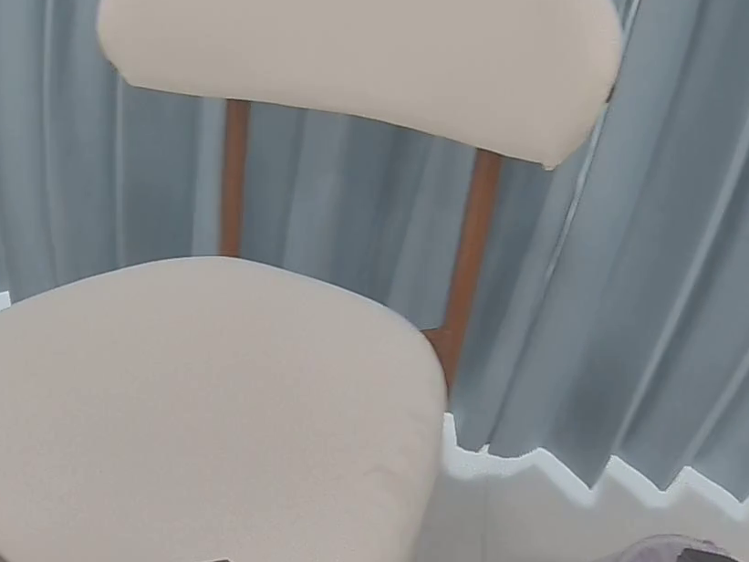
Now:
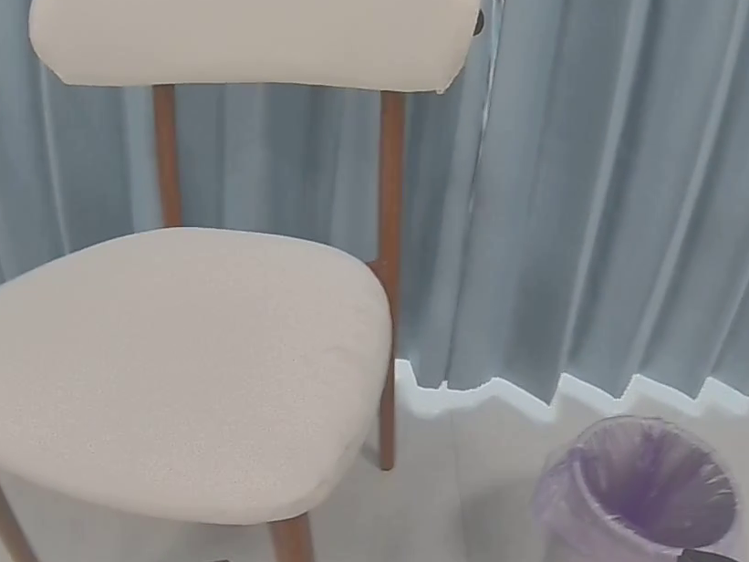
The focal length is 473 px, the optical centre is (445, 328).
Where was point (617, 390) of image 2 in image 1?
[664, 482]
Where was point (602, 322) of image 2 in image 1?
[663, 410]
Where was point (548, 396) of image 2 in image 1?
[592, 478]
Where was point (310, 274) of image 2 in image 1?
[366, 348]
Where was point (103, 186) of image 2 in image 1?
[167, 181]
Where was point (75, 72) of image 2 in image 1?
[143, 74]
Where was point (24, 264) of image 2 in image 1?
[76, 242]
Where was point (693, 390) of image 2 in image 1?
[743, 493]
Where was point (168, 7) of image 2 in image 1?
[251, 14]
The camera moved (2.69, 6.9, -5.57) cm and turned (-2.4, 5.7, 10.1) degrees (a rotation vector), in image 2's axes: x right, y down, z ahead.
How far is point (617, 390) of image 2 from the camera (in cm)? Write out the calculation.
In image 1: (664, 482)
Lens distortion: too large to triangulate
Depth ≈ 102.6 cm
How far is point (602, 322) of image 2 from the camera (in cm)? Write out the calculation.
In image 1: (663, 410)
Lens distortion: too large to triangulate
Depth ≈ 98.9 cm
